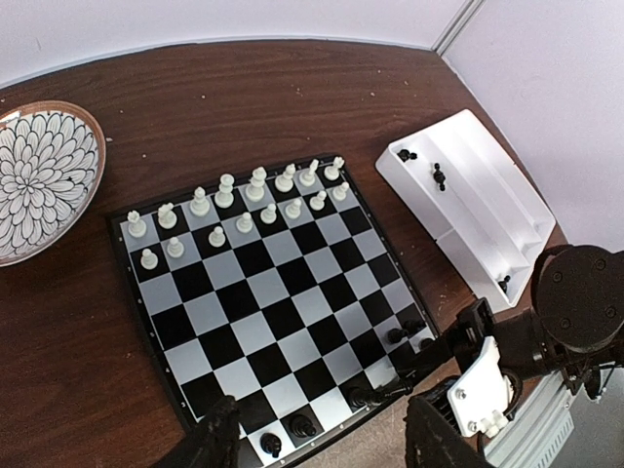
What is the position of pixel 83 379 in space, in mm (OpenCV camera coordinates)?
(-210, 121, 222)

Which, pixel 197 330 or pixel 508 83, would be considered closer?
pixel 197 330

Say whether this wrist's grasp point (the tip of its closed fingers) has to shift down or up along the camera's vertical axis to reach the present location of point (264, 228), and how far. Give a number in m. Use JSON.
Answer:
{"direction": "up", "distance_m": 0.068}

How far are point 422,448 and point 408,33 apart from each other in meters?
0.82

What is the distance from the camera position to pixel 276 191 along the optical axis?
34.9 cm

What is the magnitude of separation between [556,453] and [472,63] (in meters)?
0.86

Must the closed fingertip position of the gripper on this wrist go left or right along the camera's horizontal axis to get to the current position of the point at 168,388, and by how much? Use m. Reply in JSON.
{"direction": "left", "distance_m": 0.128}

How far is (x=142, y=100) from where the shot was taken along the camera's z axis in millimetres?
358

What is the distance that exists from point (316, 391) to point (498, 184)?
0.44m

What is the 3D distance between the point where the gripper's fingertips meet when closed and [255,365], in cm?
19.3

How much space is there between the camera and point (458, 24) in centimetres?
66.1

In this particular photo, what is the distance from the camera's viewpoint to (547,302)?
0.15 meters

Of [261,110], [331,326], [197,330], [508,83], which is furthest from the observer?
[508,83]

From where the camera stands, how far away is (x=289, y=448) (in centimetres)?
24.7

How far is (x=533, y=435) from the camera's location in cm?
34.9

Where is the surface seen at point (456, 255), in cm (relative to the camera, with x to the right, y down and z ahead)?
(17.8, 1.6, 40.4)

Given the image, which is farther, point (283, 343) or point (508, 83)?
point (508, 83)

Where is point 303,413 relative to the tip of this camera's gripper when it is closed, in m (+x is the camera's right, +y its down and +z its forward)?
(-0.016, 0.098, 0.172)

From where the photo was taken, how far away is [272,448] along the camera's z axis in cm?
24.0

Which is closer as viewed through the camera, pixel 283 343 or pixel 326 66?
pixel 283 343

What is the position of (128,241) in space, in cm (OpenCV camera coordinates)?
(-18.0, -0.2, 27.2)

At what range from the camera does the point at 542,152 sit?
2.014ft

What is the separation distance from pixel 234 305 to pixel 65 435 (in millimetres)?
206

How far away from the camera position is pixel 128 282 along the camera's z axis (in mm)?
259

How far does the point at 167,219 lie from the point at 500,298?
0.40 meters

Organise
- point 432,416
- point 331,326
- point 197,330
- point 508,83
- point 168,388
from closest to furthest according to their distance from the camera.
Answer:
point 432,416 < point 168,388 < point 197,330 < point 331,326 < point 508,83

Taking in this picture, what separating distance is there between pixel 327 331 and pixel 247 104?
311 millimetres
